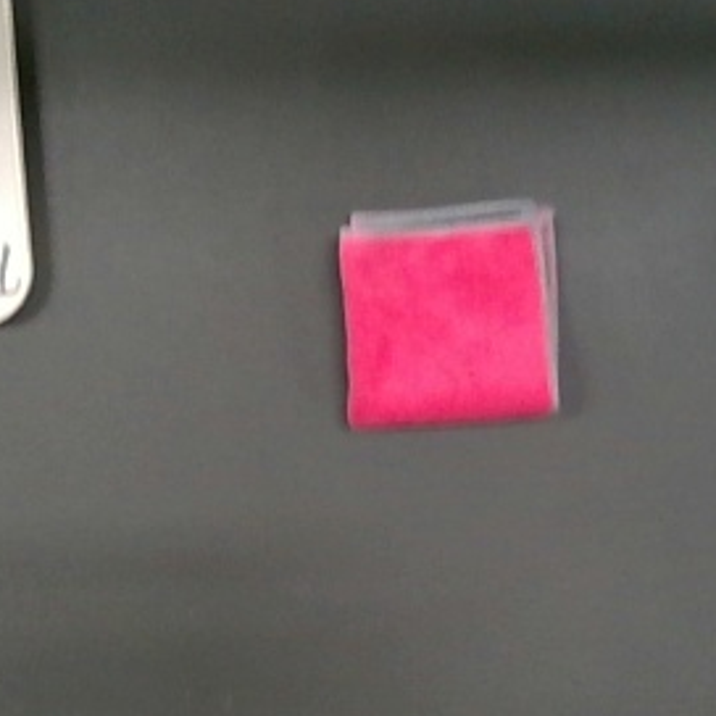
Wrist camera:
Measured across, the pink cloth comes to 0.12 m.
